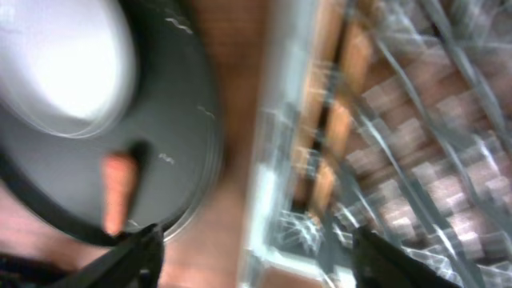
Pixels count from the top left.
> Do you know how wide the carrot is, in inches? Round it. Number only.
1
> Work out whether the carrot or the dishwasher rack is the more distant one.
carrot
